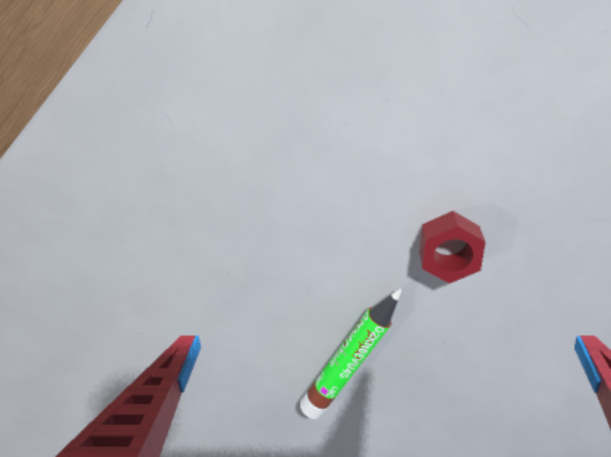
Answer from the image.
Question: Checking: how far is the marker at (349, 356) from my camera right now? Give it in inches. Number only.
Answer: 13.2

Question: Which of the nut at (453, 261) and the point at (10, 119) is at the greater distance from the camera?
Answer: point at (10, 119)

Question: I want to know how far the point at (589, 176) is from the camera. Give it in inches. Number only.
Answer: 11.0

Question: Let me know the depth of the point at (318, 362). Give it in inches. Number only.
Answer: 14.2

